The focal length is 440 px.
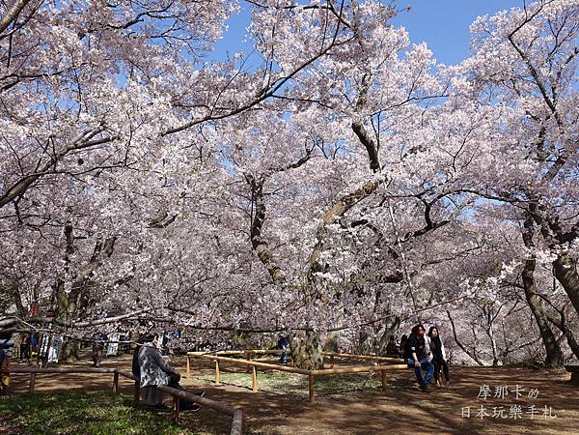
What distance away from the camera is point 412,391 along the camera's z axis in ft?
34.5

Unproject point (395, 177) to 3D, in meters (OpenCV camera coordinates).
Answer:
(2.98, -1.13, 12.46)

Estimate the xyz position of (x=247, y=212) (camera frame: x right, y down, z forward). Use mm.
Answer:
(-1589, -201, 16734)

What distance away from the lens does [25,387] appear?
39.0 ft

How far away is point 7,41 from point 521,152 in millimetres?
12851

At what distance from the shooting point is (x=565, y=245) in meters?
10.8

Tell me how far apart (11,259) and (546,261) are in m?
12.1

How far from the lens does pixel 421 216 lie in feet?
60.4

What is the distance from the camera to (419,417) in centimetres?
798

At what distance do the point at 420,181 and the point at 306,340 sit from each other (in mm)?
5602

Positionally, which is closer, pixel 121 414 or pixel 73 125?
pixel 73 125

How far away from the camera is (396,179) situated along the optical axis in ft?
42.2

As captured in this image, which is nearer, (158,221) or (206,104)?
(206,104)

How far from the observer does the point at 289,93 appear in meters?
7.39

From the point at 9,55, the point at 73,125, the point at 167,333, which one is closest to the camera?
the point at 9,55

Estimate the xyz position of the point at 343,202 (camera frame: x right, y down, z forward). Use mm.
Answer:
(1569, -438, 12953)

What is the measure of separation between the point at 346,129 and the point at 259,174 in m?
3.97

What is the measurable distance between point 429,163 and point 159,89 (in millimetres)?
7746

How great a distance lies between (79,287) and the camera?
1124 centimetres

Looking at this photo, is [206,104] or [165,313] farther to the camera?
[206,104]

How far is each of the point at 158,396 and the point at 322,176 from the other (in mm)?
11113

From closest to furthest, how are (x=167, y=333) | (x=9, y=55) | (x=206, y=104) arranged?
(x=9, y=55) → (x=206, y=104) → (x=167, y=333)

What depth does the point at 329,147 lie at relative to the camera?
18125mm
